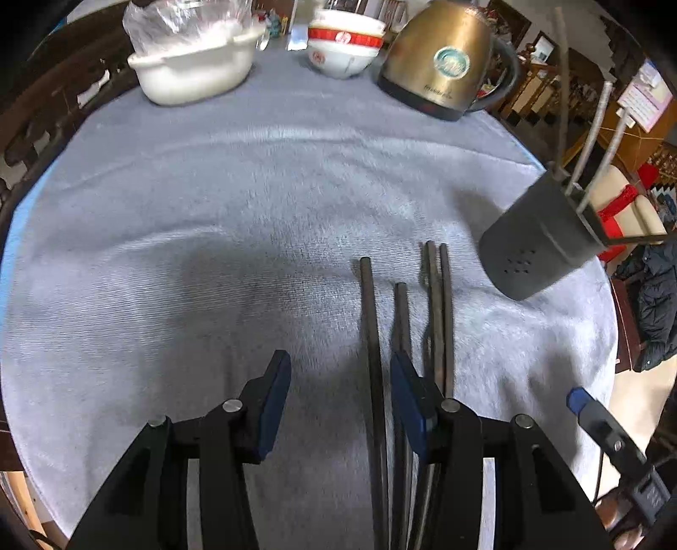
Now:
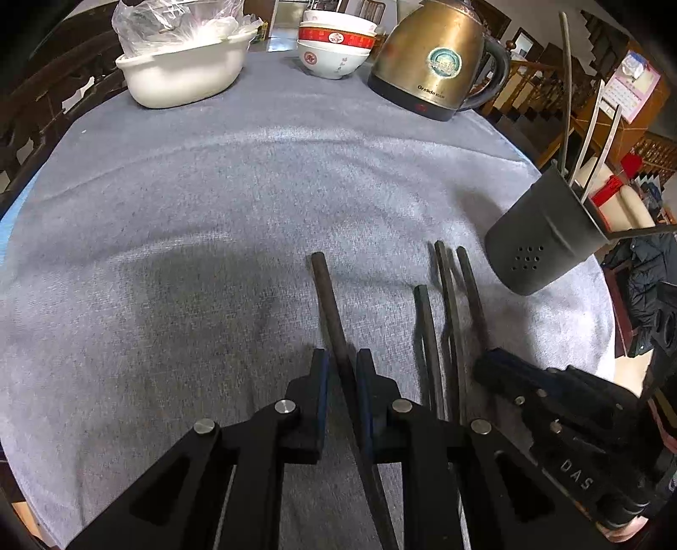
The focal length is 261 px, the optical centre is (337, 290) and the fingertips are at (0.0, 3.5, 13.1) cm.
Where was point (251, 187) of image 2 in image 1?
[248, 184]
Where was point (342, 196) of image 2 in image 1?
[334, 193]
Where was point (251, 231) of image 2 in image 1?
[245, 225]
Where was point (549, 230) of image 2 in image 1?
[542, 235]
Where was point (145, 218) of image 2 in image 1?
[151, 209]
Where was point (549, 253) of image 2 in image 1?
[542, 258]
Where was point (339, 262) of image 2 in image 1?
[323, 257]
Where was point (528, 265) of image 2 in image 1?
[520, 269]
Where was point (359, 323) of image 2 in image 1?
[337, 316]
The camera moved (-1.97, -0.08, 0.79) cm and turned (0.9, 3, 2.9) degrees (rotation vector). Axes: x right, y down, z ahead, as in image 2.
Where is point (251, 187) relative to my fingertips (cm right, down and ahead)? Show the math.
Same point in image 1: (248, 184)
Lens distortion: too large to triangulate
Estimated depth ~ 16.9 cm
Right of the camera ~ -6.2 cm
Down from the camera ~ -7.4 cm
From the fingertips = (right, down, depth) - fingertips = (-6.2, -7.4, 16.9) - (0.0, 3.5, 13.1) = (-6.2, -10.9, 3.8) cm
Between the fingers? no
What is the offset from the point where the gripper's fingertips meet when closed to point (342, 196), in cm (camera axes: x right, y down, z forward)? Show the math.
Same point in image 1: (334, 193)
Lens distortion: small
Without the rotation = (334, 193) rotated by (-0.9, -3, -2.9) degrees = (316, 198)
Disparity in x = 316 - 342 = -26 px
Pixels from centre = 316 - 337 = -21 px
Depth = (focal length * move right - pixels from centre * move ahead) / disparity = (261 * (-1.97) - (-21) * 0.79) / (-26) = (-514.17 - (-16.59)) / (-26) = -497.58 / (-26) = 19.1 cm
Right of the camera ~ 0.3 cm
Down from the camera ~ -7.3 cm
From the fingertips = (right, down, depth) - fingertips = (0.3, -7.3, 19.1) - (0.0, 3.5, 13.1) = (0.3, -10.8, 6.0) cm
Between the fingers? no
